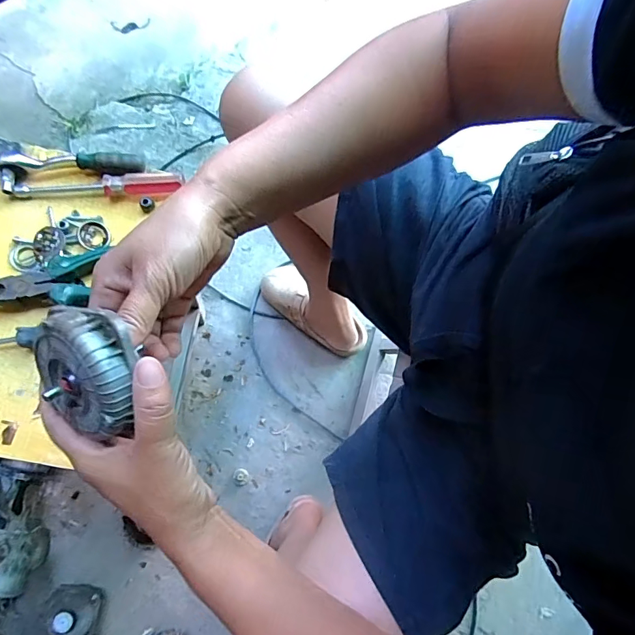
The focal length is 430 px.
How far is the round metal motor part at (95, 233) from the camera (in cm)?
46.2
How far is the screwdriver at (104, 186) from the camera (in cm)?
46.5
